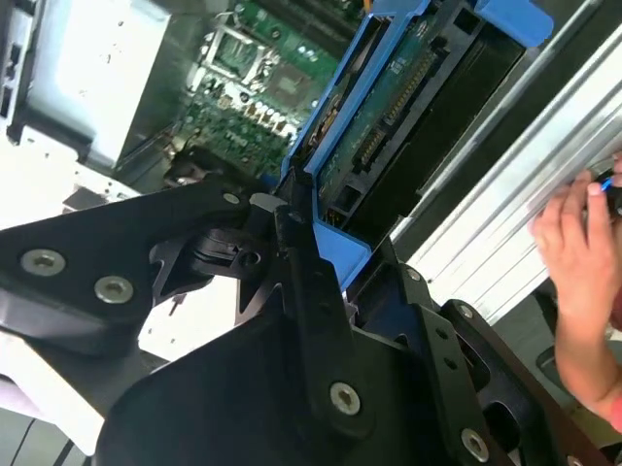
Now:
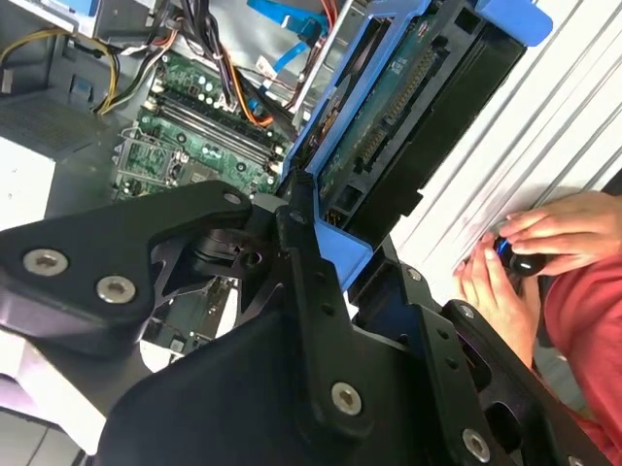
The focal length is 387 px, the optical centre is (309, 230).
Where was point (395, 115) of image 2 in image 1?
moved
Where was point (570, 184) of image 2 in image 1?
out of view
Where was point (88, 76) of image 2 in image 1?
out of view
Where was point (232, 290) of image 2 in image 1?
hidden
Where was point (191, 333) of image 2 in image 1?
hidden
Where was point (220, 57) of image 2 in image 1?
out of view
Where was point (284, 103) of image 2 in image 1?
out of view
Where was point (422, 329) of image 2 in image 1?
on the gripper
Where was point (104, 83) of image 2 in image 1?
out of view
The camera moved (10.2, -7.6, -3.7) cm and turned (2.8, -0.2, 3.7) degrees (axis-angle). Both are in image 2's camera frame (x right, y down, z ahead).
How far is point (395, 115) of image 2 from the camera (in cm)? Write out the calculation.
Match in image 1: it moved, so can't triangulate
Depth by eye ≈ 11.7 cm
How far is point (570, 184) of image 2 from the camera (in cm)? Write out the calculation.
Match in image 1: out of view, so can't triangulate
Depth by eye ≈ 48.0 cm
